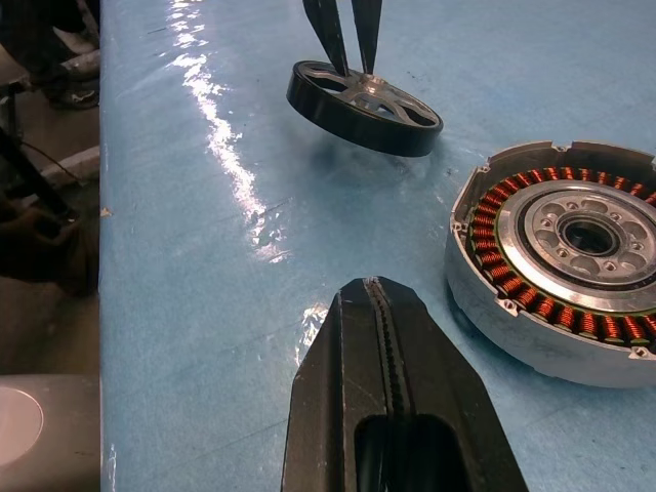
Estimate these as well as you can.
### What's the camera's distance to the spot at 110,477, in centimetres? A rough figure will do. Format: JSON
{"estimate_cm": 13}

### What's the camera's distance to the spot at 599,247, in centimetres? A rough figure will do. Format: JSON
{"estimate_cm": 14}

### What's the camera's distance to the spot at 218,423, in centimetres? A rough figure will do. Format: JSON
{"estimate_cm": 14}

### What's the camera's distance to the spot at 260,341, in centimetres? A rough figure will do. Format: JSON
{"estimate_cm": 16}

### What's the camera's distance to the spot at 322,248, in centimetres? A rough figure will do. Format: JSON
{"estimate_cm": 19}

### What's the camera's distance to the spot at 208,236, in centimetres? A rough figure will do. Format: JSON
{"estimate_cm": 20}

